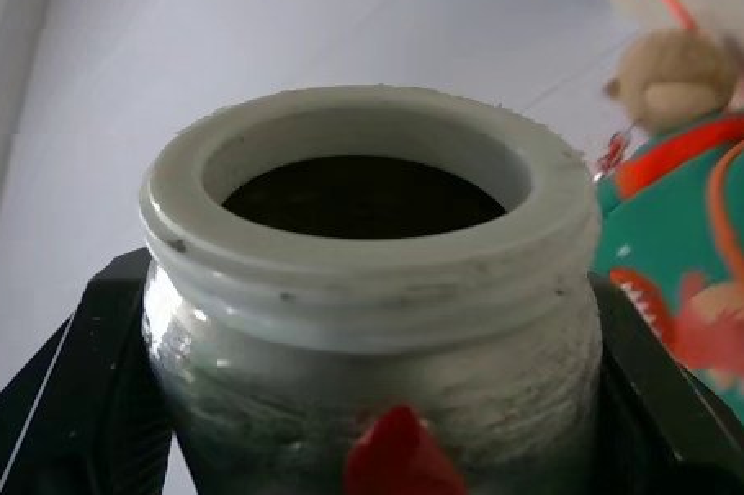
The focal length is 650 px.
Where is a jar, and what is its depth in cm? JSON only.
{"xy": [286, 335], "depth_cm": 5.7}
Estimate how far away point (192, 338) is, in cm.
6.2
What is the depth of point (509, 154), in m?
0.067
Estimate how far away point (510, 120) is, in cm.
6.9
